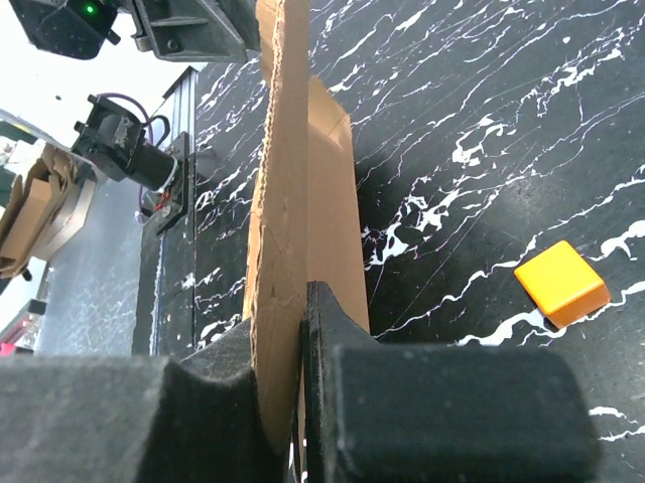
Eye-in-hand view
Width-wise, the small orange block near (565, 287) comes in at 0.03 meters.
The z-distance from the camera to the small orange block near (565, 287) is 0.19 meters.
